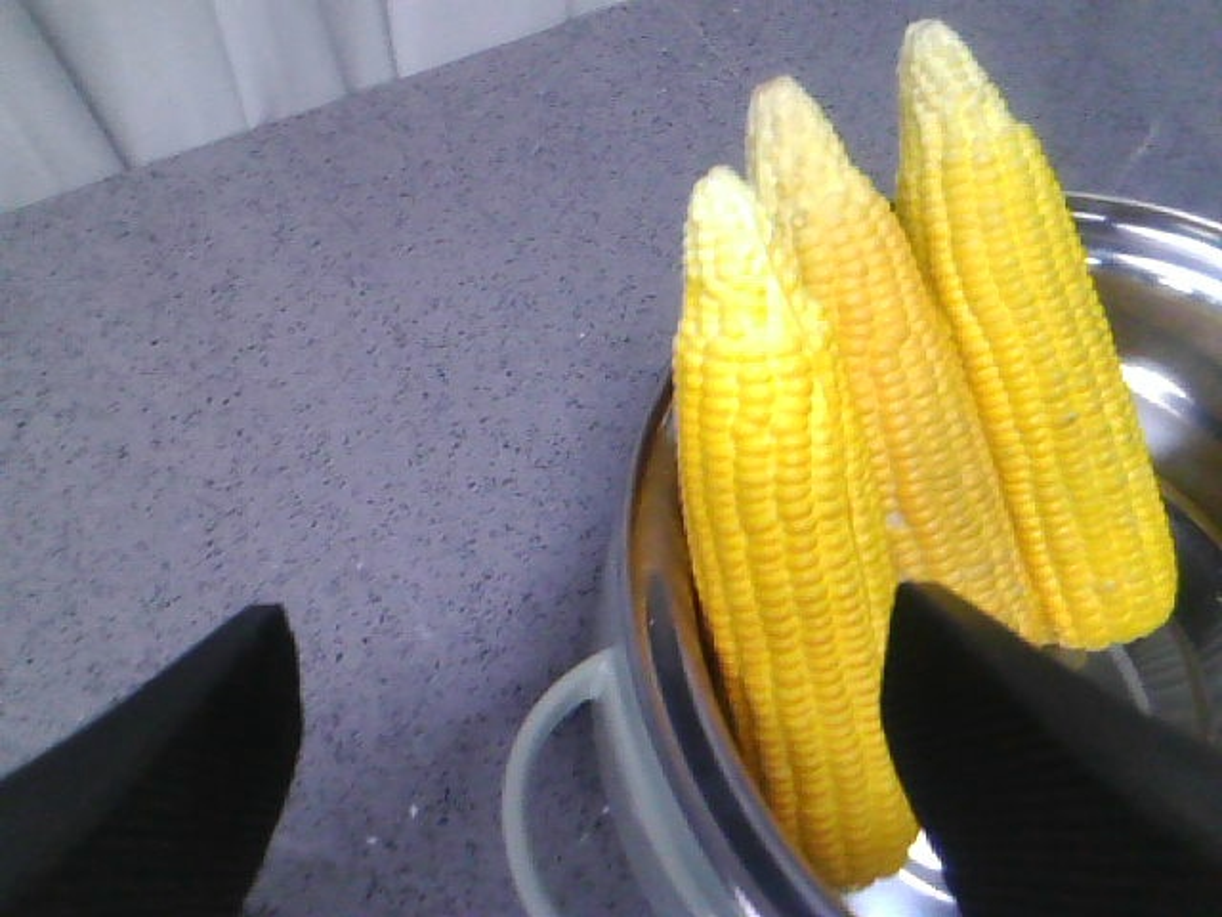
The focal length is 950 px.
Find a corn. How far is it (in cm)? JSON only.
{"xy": [986, 220], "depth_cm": 24.7}
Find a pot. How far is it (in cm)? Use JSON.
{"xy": [707, 849], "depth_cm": 19.9}
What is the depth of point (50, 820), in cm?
7.3
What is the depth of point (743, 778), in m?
0.207
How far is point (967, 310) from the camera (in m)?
0.255
